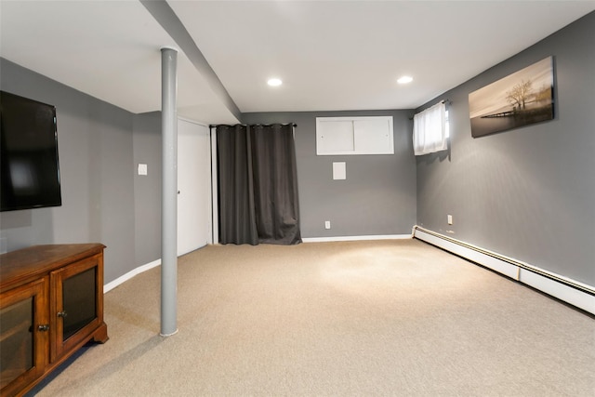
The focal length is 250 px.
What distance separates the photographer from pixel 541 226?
239 centimetres

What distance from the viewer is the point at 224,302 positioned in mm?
2238

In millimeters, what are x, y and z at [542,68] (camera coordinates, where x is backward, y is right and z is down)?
(-2273, 2228, -1184)

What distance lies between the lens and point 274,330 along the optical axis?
180 centimetres

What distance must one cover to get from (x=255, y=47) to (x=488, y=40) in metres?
2.13

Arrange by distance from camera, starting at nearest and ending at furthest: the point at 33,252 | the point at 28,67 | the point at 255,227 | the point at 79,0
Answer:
1. the point at 79,0
2. the point at 33,252
3. the point at 28,67
4. the point at 255,227

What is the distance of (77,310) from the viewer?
4.99 ft

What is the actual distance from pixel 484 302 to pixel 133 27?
3.28m

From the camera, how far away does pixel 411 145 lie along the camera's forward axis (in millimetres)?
4562

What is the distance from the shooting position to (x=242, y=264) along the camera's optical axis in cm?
331

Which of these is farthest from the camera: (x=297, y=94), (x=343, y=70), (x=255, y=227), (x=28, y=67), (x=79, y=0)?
(x=255, y=227)

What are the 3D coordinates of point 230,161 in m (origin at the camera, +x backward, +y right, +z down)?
(-4.32, -1.16, -0.64)

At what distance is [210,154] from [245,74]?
1852mm

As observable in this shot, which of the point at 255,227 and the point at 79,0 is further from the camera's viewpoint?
the point at 255,227

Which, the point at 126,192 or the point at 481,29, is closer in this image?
the point at 481,29

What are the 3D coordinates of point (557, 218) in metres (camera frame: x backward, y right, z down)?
(-2.24, 2.33, 0.18)

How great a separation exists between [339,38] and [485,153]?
2250 millimetres

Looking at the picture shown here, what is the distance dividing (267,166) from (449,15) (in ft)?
10.1

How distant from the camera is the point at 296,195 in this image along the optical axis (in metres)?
4.36

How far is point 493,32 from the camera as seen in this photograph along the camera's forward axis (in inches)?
84.5

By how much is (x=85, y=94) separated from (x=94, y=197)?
968 mm

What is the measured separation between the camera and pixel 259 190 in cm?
432

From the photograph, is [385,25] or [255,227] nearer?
[385,25]
